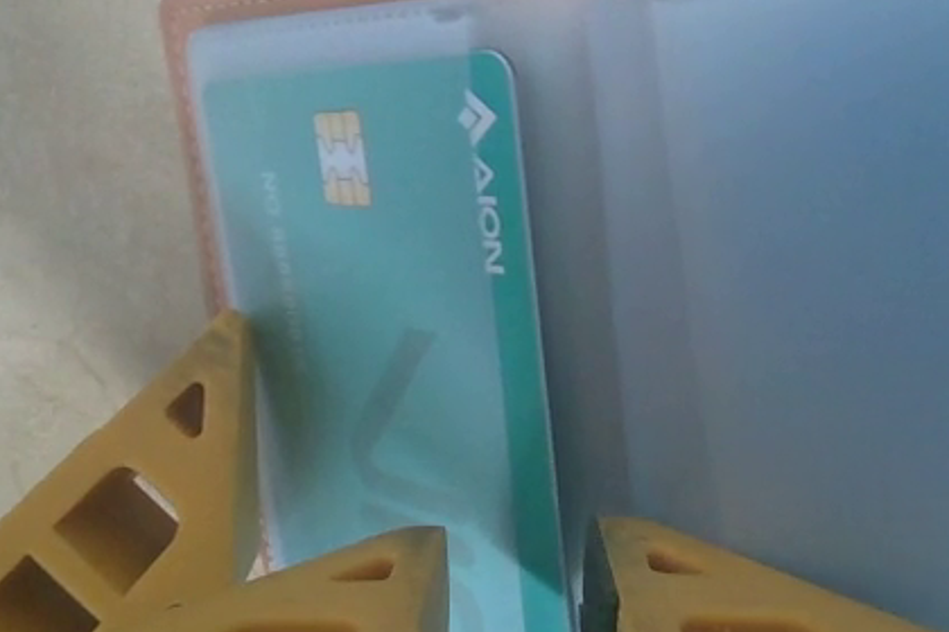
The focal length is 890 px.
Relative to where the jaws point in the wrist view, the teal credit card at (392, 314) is 0.7 inches up.
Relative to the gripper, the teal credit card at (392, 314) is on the left.
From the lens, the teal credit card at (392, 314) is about 4.1 inches away.
